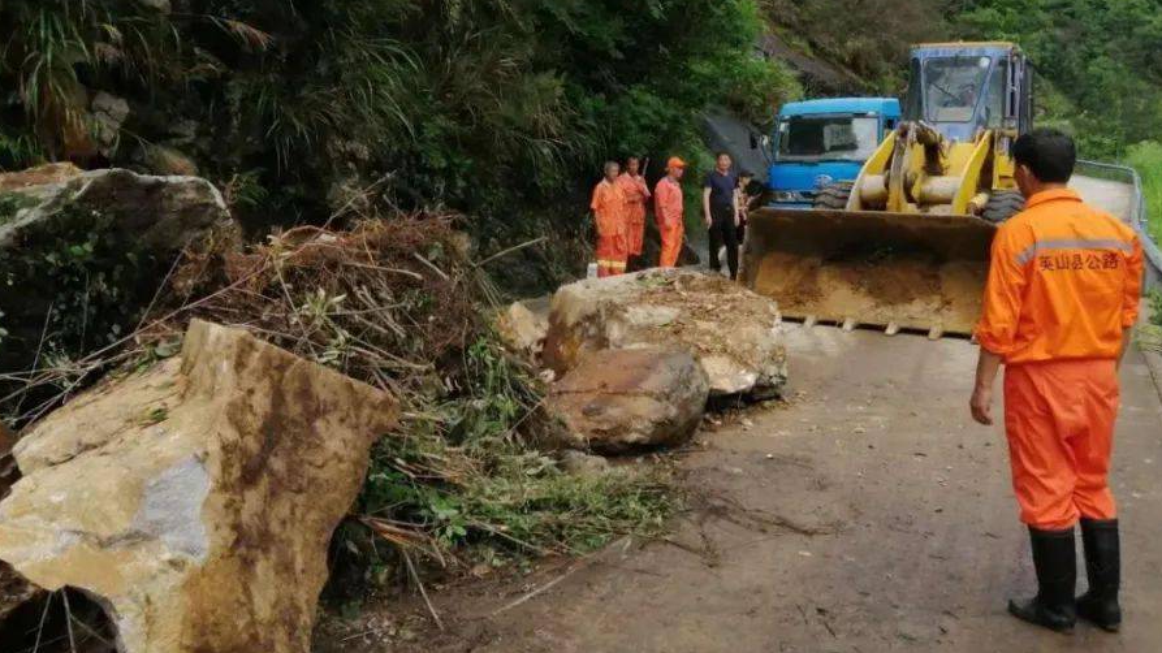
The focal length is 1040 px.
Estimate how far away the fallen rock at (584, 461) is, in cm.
501.4
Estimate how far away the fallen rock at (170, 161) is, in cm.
707.4
